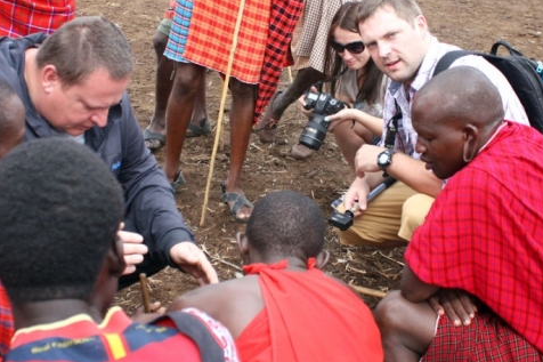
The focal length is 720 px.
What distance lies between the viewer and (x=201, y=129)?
192 inches

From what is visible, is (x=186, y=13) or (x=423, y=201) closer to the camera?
(x=423, y=201)

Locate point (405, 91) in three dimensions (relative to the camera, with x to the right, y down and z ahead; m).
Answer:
(0.62, -0.41, 3.31)

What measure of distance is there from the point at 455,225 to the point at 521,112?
79 cm

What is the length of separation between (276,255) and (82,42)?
96 centimetres

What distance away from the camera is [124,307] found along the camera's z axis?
3.24 metres

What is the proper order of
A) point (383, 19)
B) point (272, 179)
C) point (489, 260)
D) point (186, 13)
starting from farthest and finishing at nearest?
1. point (272, 179)
2. point (186, 13)
3. point (383, 19)
4. point (489, 260)

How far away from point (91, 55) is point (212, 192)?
6.42 ft

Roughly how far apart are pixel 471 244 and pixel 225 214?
1.99 m

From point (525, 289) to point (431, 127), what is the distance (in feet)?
2.04

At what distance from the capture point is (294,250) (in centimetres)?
225

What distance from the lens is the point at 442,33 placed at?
7425mm

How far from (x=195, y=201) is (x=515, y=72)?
6.47 ft

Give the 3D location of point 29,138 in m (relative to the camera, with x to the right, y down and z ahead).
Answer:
(-0.83, -0.15, 2.48)

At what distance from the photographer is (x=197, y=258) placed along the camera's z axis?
101 inches

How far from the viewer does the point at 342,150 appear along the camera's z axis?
4085mm

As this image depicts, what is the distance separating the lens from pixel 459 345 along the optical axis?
91.2 inches

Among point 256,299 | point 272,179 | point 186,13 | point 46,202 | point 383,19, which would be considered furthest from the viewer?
point 272,179

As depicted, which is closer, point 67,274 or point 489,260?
point 67,274

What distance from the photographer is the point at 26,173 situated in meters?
1.37

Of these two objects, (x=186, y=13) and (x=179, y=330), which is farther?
(x=186, y=13)

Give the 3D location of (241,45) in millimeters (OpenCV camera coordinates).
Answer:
(-164, -739, 3894)

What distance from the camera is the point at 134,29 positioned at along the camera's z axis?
6.66 m
